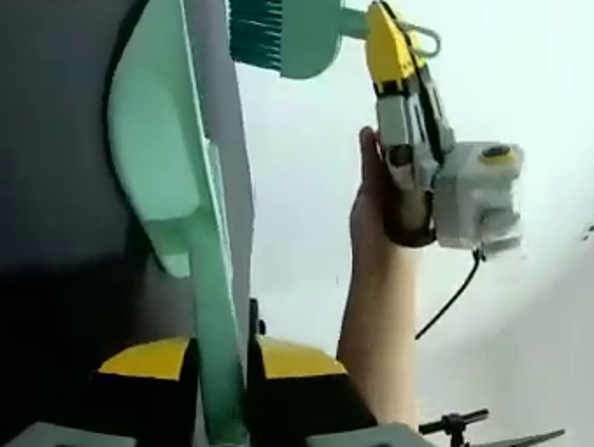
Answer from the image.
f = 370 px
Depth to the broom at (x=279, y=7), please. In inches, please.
approx. 10.7 in
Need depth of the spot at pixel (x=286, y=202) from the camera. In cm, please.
approx. 98.1 cm
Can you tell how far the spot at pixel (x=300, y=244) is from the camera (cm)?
approx. 115.1 cm
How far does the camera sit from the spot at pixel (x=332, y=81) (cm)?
approx. 69.2 cm
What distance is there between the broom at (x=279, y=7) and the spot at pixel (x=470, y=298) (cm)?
approx. 161.9 cm
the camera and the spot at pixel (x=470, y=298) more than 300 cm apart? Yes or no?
no
